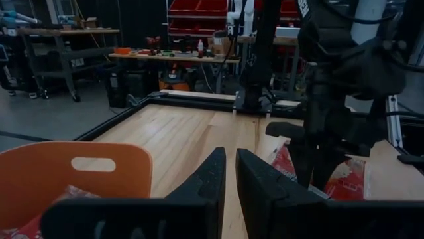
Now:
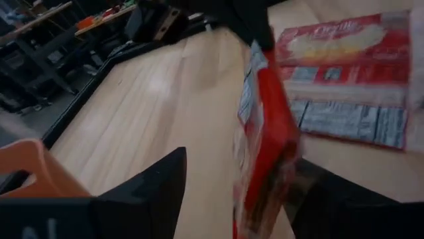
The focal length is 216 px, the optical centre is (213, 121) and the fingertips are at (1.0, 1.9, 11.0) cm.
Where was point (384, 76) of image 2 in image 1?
[347, 198]
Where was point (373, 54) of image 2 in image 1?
[342, 183]
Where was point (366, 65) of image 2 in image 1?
[338, 189]
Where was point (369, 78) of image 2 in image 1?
[337, 197]
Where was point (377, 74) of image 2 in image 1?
[342, 196]
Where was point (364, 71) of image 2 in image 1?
[336, 192]
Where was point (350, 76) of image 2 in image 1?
[328, 192]
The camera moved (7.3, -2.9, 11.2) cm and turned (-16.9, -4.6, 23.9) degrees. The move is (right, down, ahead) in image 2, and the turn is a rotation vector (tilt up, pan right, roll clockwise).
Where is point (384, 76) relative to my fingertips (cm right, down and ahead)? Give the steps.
Same point in image 1: (347, 198)
Lens distortion: small, but the point shifts too little to triangulate reliably
Depth ≈ 22.7 cm
Right of the camera ≈ 18.3 cm
Down from the camera ≈ -4.8 cm
From the fingertips = (right, down, depth) - fingertips = (18.3, -4.8, 22.7) - (1.0, 1.9, 11.0) = (17.3, -6.7, 11.7) cm
Between the fingers? no
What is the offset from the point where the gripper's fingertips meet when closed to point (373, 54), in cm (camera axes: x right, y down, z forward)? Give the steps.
Same point in image 1: (342, 183)
Lens distortion: small
Without the rotation = (342, 183) rotated by (16.9, 4.6, -23.9) degrees = (368, 57)
Disparity in x = 368 - 373 = -5 px, too small to triangulate
Depth ≈ 25.1 cm
Right of the camera ≈ 18.9 cm
Down from the camera ≈ -8.0 cm
From the fingertips = (right, down, depth) - fingertips = (18.9, -8.0, 25.1) - (1.0, 1.9, 11.0) = (17.9, -9.9, 14.1) cm
Between the fingers? no
